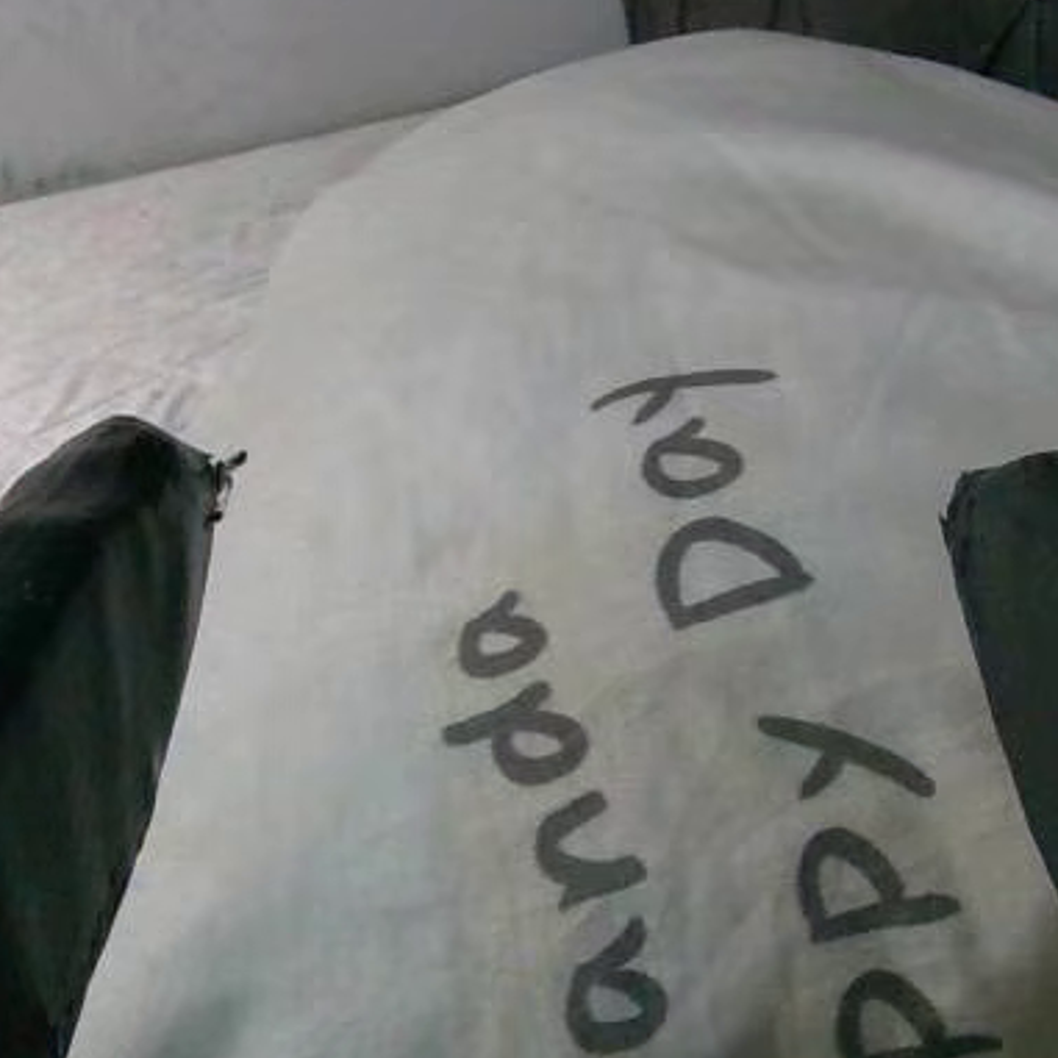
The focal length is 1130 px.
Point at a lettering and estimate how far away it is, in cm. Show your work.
Pixel: (673, 587)
Opposite edges: (655, 585), (782, 545)
Size in the image = sqrt((782 - 655)^2 + (585 - 545)^2) = 133 px
Physical size ≈ 2.1 cm
Distance = focal length * physical size / size in the image = 1130 * 2.1 / 133 = 17.8 cm
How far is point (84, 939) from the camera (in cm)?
7.5
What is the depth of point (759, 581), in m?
0.18
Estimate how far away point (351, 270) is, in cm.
30.4
